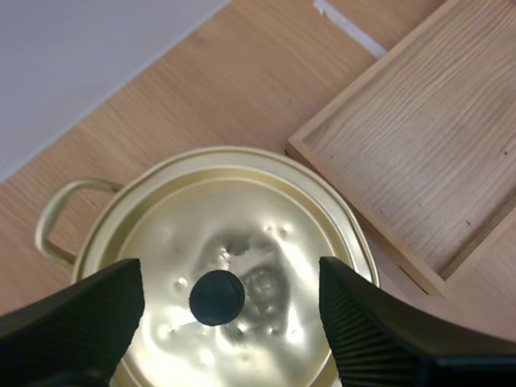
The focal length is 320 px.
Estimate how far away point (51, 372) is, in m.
0.070
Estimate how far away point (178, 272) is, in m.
0.174
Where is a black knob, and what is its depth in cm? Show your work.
Pixel: (216, 297)
Edge pixels: (198, 279), (235, 317)
Apparent size = √((235 − 198)² + (317 − 279)²) = 53 px
True size ≈ 2.6 cm
Depth = focal length × true size / apparent size = 320 × 2.6 / 53 = 15.7 cm
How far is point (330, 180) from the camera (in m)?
0.237
